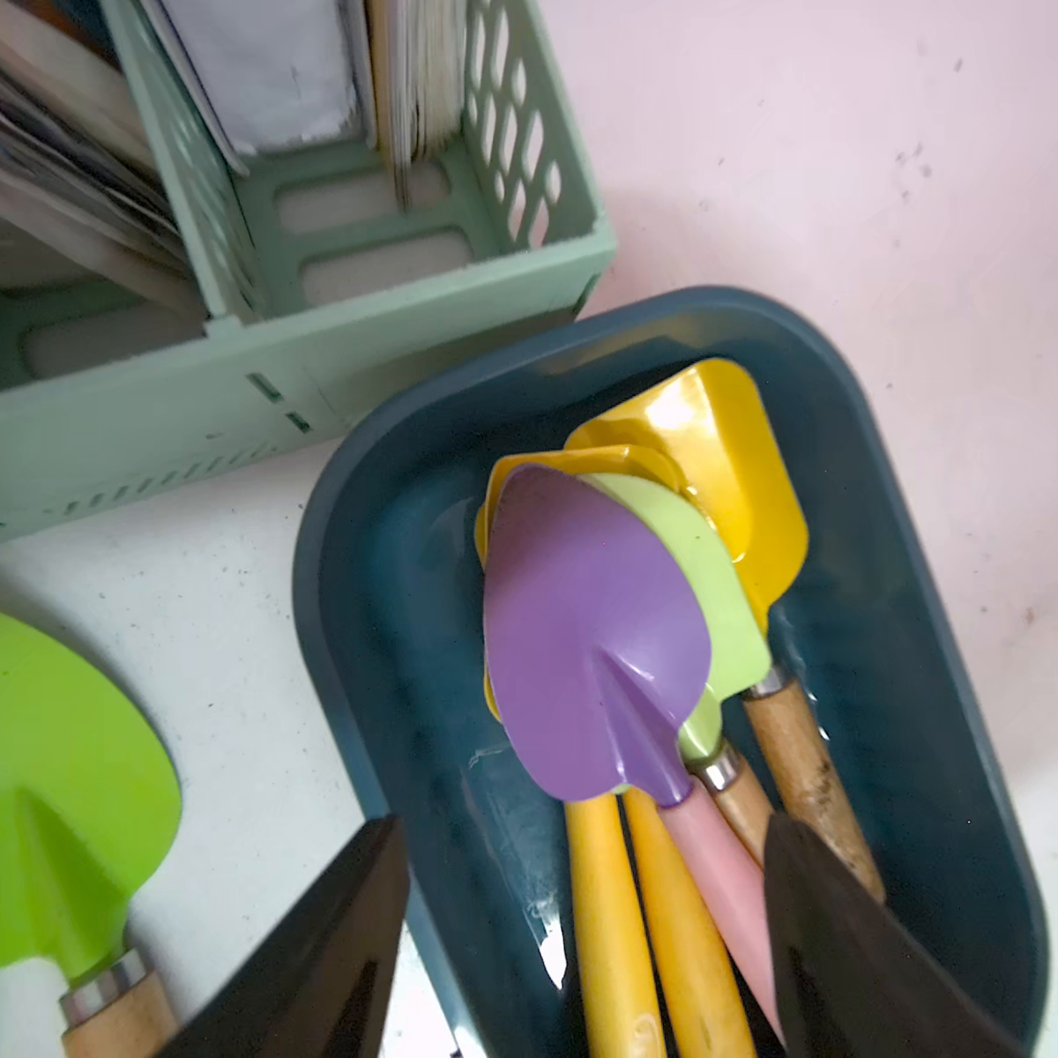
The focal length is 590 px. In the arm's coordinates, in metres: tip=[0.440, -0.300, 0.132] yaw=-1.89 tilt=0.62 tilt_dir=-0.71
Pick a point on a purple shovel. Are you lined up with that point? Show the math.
Purple shovel: pixel (598, 648)
Going straight down, the gripper lands at: (518, 749)
Gap right in the picture ≈ 0.020 m
Gap up in the picture ≈ 0.025 m
Picture right, in the arm's axes = (cos(yaw), sin(yaw)) = (cos(-1.89), sin(-1.89)) = (-0.314, -0.949)
Picture up, in the arm's axes = (-sin(yaw), cos(yaw)) = (0.949, -0.314)
Move = gap right · picture right + gap up · picture up = 0.020 · (-0.314, -0.949) + 0.025 · (0.949, -0.314) = (0.017, -0.027) m
Goal = tip + move = (0.440, -0.300) + (0.017, -0.027) = (0.457, -0.327) m
Length of the move = √(0.017² + (-0.027)²) = 0.032 m
Lined up (within 0.02 m)? 0.032 ≥ 0.02, so no
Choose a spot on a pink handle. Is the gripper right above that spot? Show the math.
Pink handle: pixel (721, 865)
Going straight down, the gripper lands at: (518, 749)
Gap right in the picture ≈ 0.065 m
Gap up in the picture ≈ -0.040 m
Picture right, in the arm's axes = (cos(yaw), sin(yaw)) = (cos(-1.89), sin(-1.89)) = (-0.314, -0.949)
Picture up, in the arm's axes = (-sin(yaw), cos(yaw)) = (0.949, -0.314)
Move = gap right · picture right + gap up · picture up = 0.065 · (-0.314, -0.949) + (-0.040) · (0.949, -0.314) = (-0.058, -0.049) m
Goal = tip + move = (0.440, -0.300) + (-0.058, -0.049) = (0.382, -0.349) m
Length of the move = √((-0.058)² + (-0.049)²) = 0.076 m
Lined up (within 0.02 m)? 0.076 ≥ 0.02, so no
